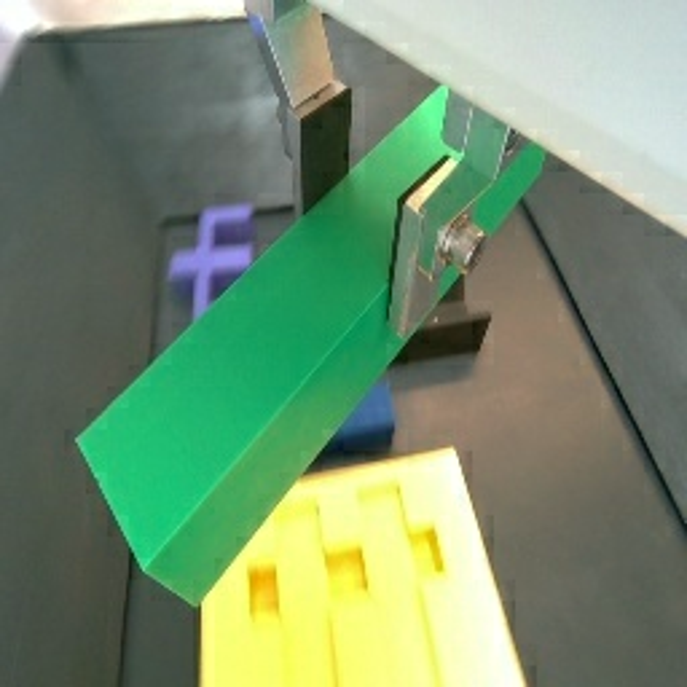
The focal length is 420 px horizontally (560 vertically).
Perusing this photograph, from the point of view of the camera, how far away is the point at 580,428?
46.0 centimetres

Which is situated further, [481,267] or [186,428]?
[481,267]

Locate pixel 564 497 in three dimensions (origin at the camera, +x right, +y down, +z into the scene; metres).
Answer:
(0.233, 0.115, 0.423)

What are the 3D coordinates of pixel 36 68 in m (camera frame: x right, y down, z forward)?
(-0.365, -0.255, 0.508)

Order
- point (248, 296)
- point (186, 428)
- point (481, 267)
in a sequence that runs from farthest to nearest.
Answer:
point (481, 267)
point (248, 296)
point (186, 428)

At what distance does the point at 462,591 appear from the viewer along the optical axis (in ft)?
1.084

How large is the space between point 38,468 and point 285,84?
343mm

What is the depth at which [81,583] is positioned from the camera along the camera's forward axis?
0.342 meters

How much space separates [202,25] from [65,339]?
0.373m

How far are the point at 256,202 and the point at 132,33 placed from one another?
231 mm

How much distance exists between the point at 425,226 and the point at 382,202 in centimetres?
4.9

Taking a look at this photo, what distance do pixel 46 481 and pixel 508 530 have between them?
41.8cm

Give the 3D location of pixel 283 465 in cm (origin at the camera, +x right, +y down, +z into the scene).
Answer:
(-1.7, 2.9, 13.7)

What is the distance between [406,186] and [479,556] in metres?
0.265

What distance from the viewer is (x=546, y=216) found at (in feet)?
2.032

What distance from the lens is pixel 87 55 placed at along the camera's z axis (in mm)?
561

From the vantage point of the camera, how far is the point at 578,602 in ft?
1.236

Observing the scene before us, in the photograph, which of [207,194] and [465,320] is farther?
[207,194]

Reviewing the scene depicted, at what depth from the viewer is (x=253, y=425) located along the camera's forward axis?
0.122 m

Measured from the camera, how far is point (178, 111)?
585mm

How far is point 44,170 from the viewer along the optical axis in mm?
462

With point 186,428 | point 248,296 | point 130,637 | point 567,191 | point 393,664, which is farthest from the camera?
point 567,191

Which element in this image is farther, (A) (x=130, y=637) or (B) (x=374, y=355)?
(A) (x=130, y=637)
